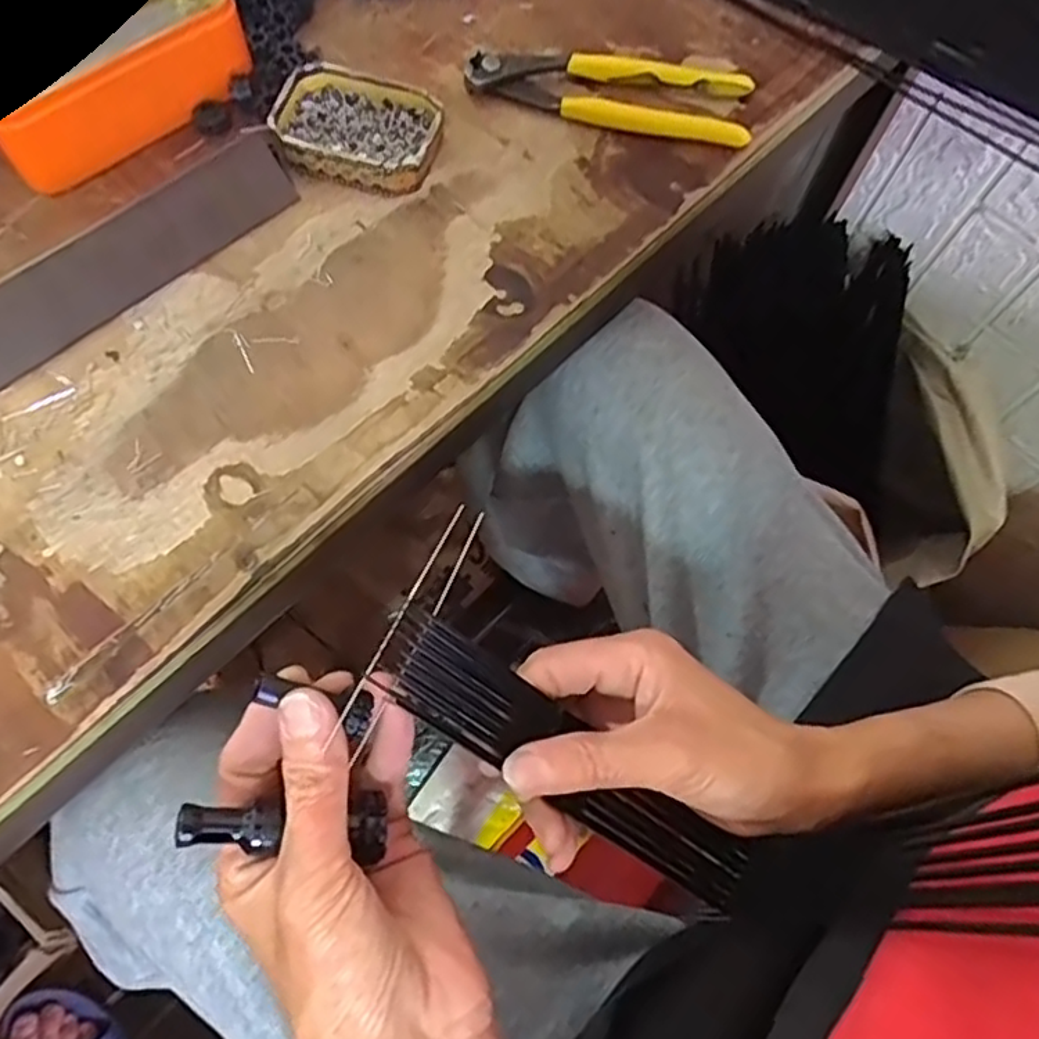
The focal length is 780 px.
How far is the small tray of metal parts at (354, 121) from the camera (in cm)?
42.9
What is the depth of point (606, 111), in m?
0.445
